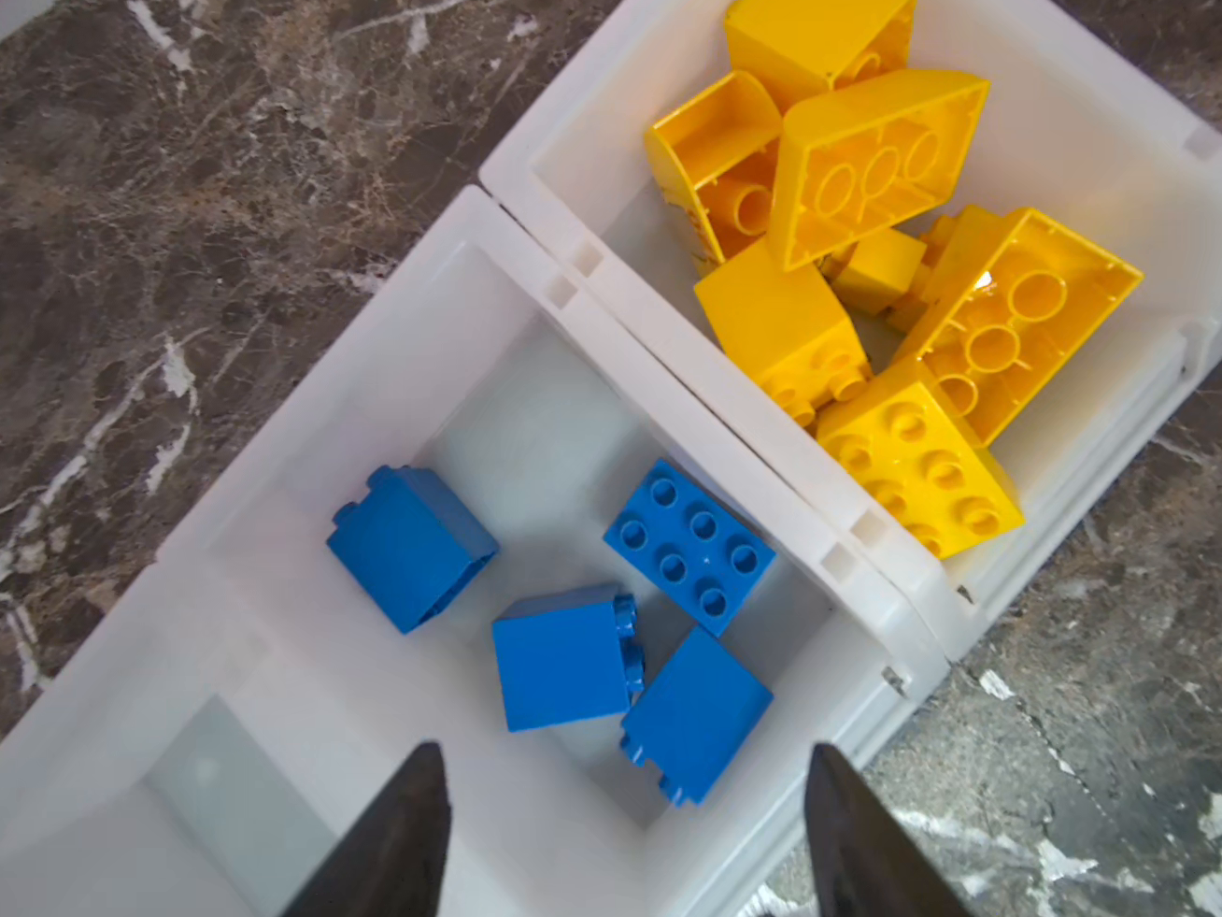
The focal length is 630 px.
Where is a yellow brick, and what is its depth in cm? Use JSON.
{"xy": [902, 442], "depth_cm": 16.4}
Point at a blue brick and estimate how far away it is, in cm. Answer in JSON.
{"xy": [690, 723], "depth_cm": 20.2}
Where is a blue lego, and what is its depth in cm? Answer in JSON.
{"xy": [411, 540], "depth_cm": 19.6}
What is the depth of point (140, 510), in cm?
24.4
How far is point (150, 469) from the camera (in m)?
0.245
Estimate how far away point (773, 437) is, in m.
0.145
